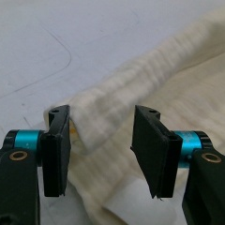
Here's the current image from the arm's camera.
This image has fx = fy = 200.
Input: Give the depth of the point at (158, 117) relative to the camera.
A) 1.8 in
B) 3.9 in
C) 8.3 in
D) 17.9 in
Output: B
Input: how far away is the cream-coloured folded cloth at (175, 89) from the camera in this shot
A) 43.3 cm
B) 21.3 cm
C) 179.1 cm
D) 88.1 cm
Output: B
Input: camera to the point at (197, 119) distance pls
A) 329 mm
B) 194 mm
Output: B
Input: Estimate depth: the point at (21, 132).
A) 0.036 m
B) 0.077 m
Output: B
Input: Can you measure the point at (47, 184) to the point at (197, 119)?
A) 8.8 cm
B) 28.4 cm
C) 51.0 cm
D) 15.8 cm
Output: D
